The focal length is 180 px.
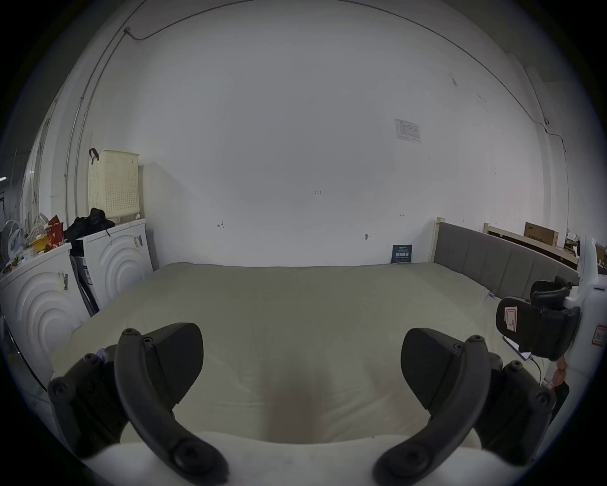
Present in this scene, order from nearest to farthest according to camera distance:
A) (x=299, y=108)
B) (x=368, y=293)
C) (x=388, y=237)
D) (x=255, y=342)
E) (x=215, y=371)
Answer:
(x=215, y=371), (x=255, y=342), (x=368, y=293), (x=299, y=108), (x=388, y=237)

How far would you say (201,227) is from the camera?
1090mm

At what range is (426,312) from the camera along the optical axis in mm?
585

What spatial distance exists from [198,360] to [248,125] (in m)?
1.234

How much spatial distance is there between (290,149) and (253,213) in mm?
459

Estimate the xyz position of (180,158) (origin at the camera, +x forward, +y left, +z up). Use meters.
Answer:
(0.965, 0.860, 0.593)

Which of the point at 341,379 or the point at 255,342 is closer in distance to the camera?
the point at 341,379

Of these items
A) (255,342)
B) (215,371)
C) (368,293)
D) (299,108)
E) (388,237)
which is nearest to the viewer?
(215,371)

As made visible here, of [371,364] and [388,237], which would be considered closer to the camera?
[371,364]

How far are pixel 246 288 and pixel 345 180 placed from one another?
0.852m

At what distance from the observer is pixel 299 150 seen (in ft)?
3.313

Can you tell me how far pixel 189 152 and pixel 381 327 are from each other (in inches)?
57.23

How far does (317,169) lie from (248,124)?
538 mm

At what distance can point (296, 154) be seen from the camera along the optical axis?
1.015 m

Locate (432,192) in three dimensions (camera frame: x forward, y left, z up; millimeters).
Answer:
(1097, -969, 390)

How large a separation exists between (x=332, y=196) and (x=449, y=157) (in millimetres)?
1084

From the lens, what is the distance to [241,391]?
0.313 meters

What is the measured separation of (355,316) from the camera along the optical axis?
61.8cm

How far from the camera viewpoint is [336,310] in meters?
0.661

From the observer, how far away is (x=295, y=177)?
1.049m

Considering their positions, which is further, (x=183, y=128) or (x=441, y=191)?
(x=441, y=191)

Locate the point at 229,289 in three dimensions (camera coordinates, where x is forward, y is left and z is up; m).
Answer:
(0.813, 0.365, -0.221)

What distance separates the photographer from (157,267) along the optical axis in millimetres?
1143
